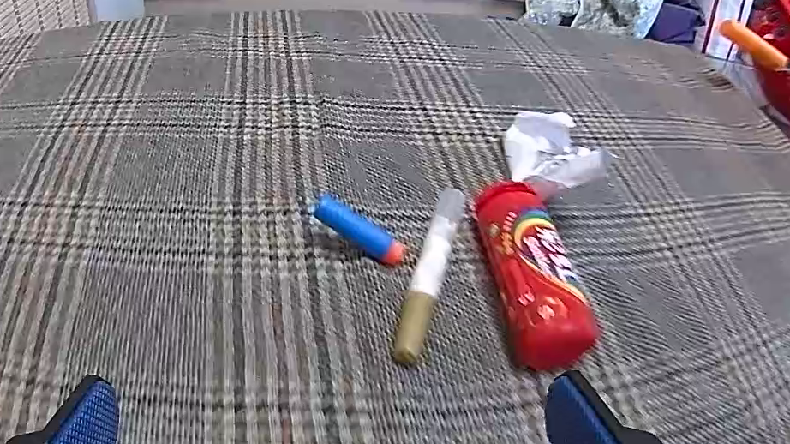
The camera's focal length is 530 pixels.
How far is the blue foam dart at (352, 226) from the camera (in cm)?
23.4
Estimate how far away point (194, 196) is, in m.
0.27
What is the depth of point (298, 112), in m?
0.33
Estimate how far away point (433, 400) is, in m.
0.19
